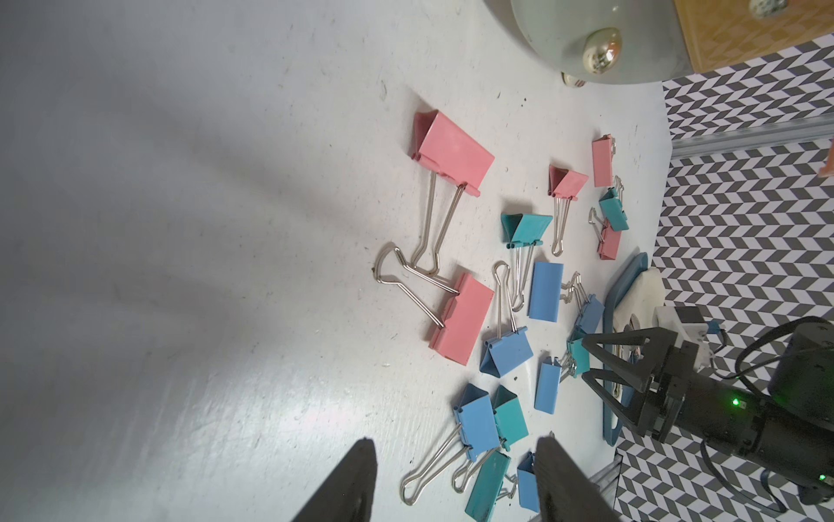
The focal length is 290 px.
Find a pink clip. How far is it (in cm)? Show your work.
Pixel: (450, 153)
Opposite edges: (414, 128), (486, 171)
Size in pixels = sqrt((486 - 414)^2 + (171 - 128)^2) = 84 px
Actual size ≈ 5.2 cm
Distance = focal length * actual size / size in pixels = 290 * 5.2 / 84 = 18.0 cm
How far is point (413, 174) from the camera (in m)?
0.164
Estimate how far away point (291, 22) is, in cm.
11.3
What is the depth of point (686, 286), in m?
0.688
